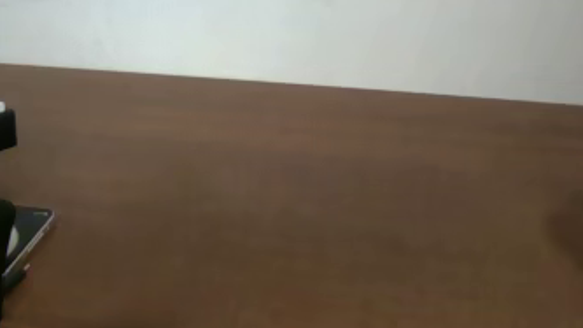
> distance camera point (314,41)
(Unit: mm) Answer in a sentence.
Point (314,41) sits 613 mm from the camera.
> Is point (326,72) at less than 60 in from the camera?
yes
